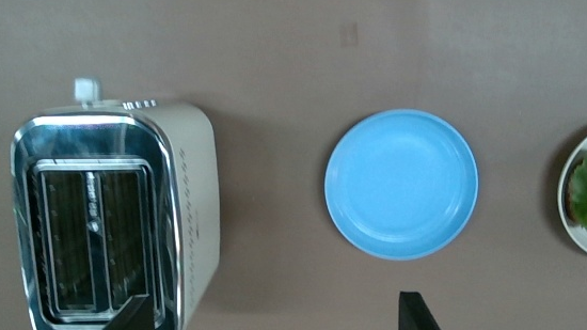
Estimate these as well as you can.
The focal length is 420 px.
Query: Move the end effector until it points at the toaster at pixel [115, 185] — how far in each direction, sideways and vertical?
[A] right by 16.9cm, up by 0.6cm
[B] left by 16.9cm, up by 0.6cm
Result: [B]
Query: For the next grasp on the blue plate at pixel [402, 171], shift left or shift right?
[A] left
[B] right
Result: [B]
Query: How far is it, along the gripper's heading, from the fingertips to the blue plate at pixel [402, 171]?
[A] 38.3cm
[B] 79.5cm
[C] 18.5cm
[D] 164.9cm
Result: [A]
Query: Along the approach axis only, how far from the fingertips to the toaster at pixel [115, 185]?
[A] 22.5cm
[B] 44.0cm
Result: [A]
